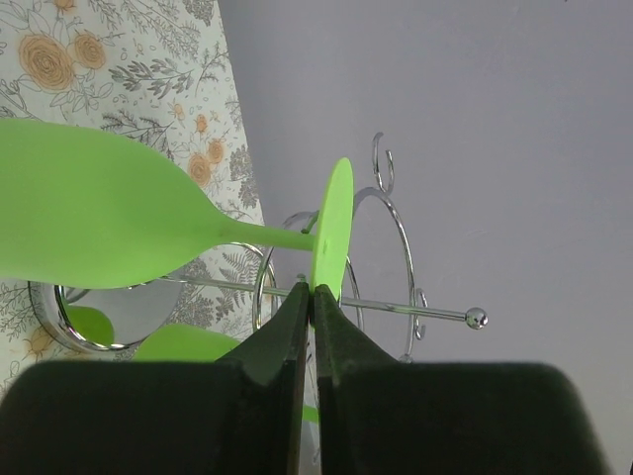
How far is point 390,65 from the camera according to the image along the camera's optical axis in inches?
19.19

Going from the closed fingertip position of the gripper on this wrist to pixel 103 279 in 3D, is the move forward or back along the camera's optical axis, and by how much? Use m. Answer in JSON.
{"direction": "forward", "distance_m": 0.020}

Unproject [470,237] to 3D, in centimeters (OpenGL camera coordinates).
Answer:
(21.7, 0.7, -54.9)

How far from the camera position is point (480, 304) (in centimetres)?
59.0

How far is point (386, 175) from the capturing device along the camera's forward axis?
1.822 ft

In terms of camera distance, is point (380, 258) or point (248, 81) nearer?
point (248, 81)

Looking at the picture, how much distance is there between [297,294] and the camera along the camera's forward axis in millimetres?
130

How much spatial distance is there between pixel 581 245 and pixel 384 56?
35.4 cm

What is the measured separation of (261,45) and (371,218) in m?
0.293

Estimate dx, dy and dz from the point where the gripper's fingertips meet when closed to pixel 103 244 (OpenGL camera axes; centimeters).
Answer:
(-8.6, 1.8, -1.0)

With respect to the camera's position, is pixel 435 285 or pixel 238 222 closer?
pixel 238 222

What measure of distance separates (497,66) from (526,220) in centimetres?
19.9

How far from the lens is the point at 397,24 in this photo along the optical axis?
463 millimetres

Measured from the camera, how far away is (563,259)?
1.684 ft

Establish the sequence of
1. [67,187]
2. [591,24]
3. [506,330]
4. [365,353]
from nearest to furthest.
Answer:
[365,353]
[67,187]
[591,24]
[506,330]

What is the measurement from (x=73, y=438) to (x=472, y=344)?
67.3 centimetres

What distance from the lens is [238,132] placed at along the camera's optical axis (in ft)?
1.699

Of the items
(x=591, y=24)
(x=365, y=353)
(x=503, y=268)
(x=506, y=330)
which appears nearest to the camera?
(x=365, y=353)

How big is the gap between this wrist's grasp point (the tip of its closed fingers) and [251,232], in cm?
4.3

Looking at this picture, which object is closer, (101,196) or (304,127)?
(101,196)

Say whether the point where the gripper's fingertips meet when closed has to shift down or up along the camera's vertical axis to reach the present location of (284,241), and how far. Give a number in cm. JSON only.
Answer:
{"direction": "up", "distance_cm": 1.9}

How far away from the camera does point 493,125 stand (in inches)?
18.68

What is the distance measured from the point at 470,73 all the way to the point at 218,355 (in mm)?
423

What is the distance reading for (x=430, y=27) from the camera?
45.2 centimetres

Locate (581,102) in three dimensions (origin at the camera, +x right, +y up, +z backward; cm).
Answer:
(29.7, 15.9, -43.1)

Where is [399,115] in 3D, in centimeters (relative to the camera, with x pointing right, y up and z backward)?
(10.6, 16.9, -51.0)

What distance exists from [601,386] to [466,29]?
1.795ft
